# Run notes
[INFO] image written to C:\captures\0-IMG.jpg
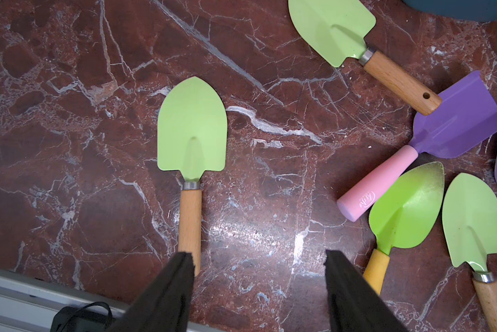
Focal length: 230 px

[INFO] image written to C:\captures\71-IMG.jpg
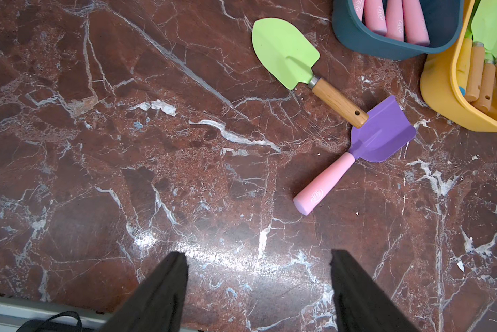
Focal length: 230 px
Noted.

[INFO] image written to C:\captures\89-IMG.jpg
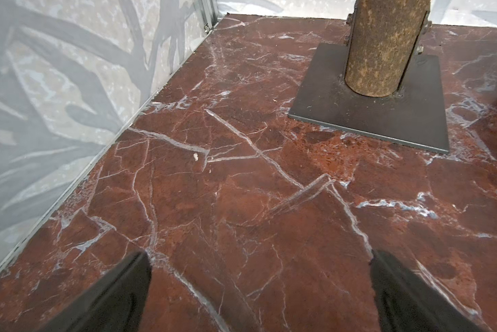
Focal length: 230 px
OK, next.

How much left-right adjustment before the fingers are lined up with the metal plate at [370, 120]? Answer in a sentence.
The lateral shift required before the jaws line up with the metal plate at [370, 120] is 11.1 centimetres to the right.

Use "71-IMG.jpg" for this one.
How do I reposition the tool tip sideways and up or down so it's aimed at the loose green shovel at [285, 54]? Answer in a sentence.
The planar move that aligns the end effector with the loose green shovel at [285, 54] is 4.0 centimetres to the right and 3.6 centimetres up.

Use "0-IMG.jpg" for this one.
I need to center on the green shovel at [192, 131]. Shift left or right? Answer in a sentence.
For alignment with the green shovel at [192, 131], the direction of travel is left.

